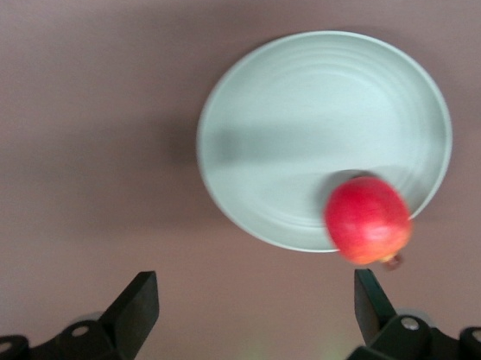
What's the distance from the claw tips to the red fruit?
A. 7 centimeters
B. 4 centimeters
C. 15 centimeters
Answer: C. 15 centimeters
